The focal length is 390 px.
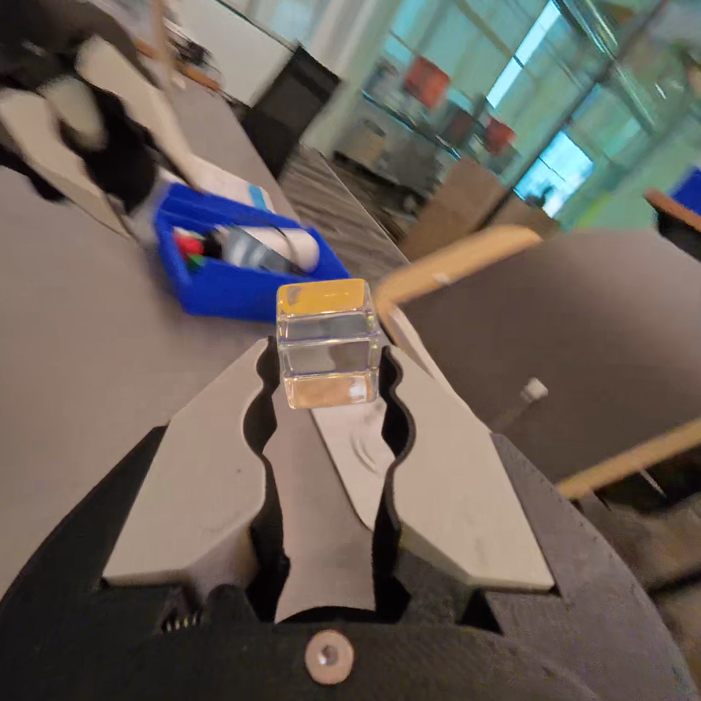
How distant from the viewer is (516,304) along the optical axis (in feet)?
1.61

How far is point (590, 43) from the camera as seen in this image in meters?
5.20

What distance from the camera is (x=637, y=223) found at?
421.3 centimetres

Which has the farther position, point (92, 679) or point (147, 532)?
point (147, 532)

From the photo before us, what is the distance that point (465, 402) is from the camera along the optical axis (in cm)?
41.9

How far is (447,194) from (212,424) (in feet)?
12.81

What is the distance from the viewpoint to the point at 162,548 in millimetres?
61

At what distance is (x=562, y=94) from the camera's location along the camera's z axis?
5.43 metres

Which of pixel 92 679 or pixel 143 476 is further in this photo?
pixel 143 476

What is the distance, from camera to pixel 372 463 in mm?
523

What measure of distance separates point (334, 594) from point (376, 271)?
3.01 meters

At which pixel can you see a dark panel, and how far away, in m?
[595,324], 0.461 m

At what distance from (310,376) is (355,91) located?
586.0 cm

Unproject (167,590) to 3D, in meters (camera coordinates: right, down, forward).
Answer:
(-0.028, 0.038, 0.056)

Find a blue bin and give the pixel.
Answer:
(234, 273)

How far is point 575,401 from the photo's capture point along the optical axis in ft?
1.32

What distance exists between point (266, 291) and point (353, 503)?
329 millimetres

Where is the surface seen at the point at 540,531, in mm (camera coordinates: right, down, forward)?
(34, 33, 69)

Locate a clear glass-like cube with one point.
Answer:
(328, 345)
